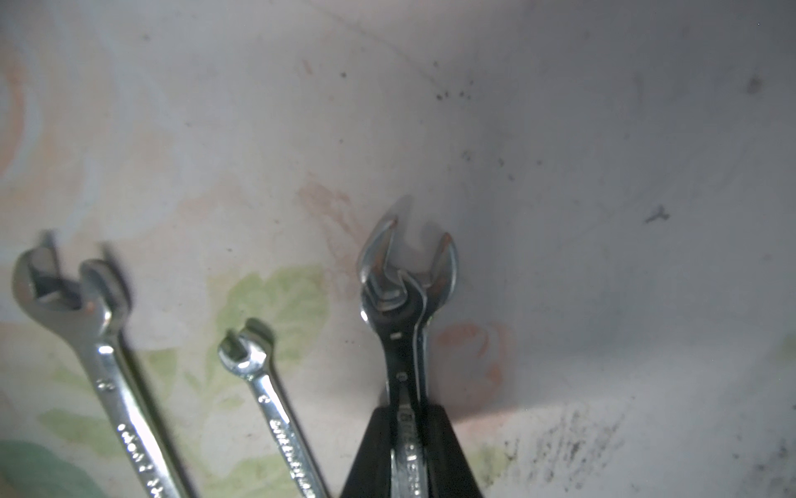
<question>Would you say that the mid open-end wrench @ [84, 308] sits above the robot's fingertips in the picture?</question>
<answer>yes</answer>
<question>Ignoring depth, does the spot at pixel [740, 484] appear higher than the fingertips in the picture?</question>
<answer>no</answer>
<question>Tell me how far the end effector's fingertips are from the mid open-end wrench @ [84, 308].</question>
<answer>approx 100 mm</answer>
